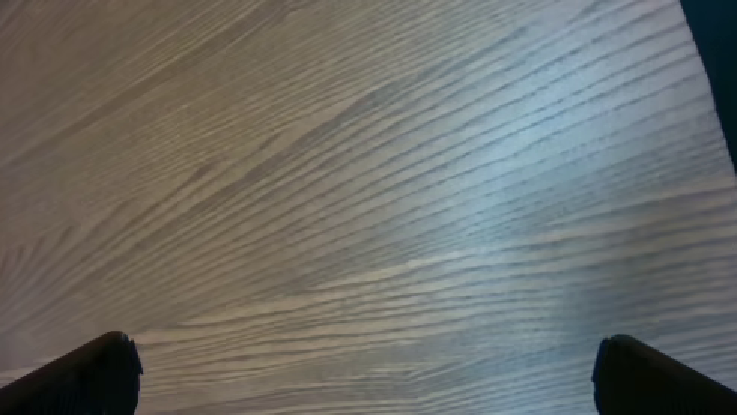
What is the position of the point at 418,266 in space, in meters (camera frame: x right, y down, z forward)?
(0.035, 0.040, 0.338)

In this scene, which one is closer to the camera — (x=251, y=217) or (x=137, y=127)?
(x=251, y=217)

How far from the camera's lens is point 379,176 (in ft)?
1.13

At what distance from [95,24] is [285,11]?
0.689 ft

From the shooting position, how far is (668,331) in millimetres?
281

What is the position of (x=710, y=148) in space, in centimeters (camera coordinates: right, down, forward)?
(18.7, -3.3, 26.4)

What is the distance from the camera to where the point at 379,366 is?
0.36m

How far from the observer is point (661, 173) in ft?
0.90

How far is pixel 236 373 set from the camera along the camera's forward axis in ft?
1.34

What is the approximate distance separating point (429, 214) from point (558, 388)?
13.5 cm

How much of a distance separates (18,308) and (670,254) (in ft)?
1.98

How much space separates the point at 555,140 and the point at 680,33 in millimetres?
87

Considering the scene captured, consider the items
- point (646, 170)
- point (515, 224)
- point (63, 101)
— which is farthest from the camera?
point (63, 101)

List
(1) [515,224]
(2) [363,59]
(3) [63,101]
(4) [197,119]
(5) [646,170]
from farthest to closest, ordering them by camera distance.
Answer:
(3) [63,101] → (4) [197,119] → (2) [363,59] → (1) [515,224] → (5) [646,170]

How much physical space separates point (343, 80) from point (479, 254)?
0.506 ft

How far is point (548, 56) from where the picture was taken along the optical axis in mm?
292

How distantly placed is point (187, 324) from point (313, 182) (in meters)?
0.18

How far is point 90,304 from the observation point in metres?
0.48

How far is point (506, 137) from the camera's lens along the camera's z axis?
1.007 ft

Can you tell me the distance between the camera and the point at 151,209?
17.09 inches

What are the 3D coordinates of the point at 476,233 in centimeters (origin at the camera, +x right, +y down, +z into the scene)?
(7.0, 1.7, 32.0)

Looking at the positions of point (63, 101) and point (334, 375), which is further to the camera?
point (63, 101)

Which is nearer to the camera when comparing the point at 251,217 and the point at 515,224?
the point at 515,224
